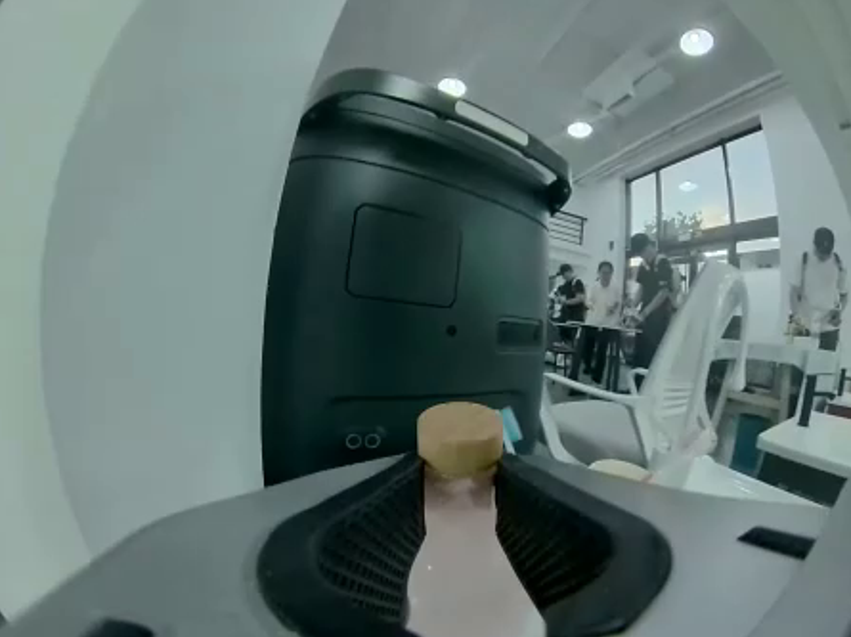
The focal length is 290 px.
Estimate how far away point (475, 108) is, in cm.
35.5
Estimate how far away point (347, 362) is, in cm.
35.4
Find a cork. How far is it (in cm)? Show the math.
Position in the image: (461, 435)
Opposite edges: (417, 441), (501, 441)
Size in the image = 501 - 417 = 84 px
Physical size ≈ 3.1 cm
Distance = focal length · physical size / size in the image = 290 · 3.1 / 84 = 10.7 cm
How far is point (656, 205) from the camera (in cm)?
523.1
